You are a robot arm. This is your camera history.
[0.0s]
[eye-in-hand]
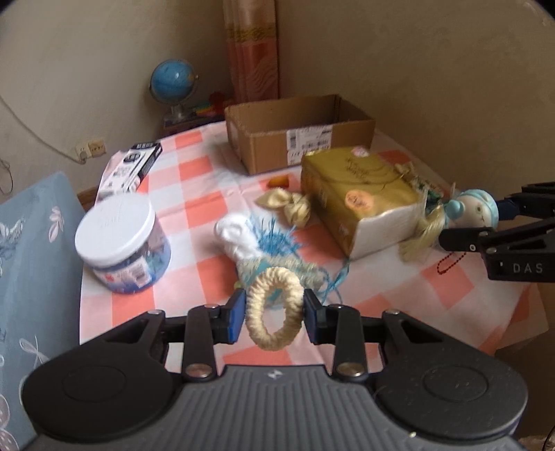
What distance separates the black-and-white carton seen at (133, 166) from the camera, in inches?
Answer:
Roughly 15.6 in
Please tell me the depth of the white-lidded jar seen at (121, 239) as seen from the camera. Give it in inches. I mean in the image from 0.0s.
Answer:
Roughly 8.5 in
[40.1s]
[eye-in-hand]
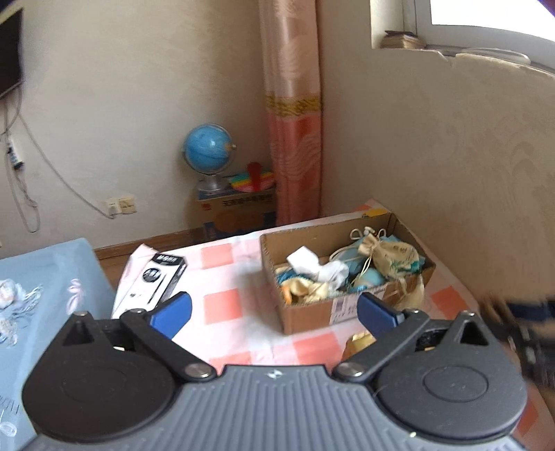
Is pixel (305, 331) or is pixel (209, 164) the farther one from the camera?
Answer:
Pixel (209, 164)
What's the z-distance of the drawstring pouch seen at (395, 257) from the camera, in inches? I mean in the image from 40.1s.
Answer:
Roughly 12.9 in
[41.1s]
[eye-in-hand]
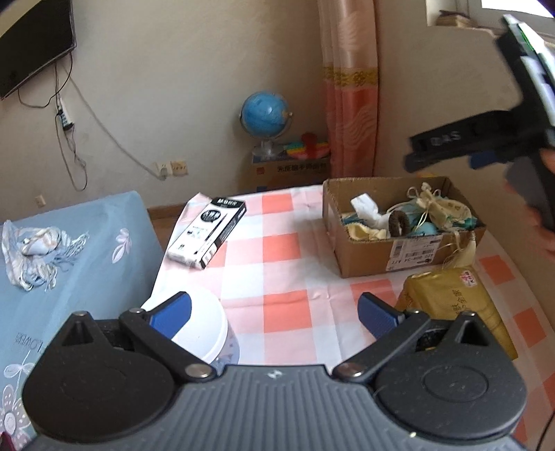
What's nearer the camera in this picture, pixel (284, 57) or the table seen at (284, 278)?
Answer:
The table seen at (284, 278)
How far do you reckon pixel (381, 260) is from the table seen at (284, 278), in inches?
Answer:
Roughly 5.0 in
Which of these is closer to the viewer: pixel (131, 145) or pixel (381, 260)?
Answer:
Pixel (381, 260)
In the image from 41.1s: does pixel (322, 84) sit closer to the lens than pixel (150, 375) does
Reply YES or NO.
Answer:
NO
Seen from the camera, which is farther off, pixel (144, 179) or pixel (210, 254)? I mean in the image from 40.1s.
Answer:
Pixel (144, 179)
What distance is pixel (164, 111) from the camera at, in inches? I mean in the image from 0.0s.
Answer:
Roughly 43.8 in
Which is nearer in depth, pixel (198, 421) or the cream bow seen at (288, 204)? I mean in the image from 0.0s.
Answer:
Pixel (198, 421)
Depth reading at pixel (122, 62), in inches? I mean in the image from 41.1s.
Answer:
Roughly 34.3 in
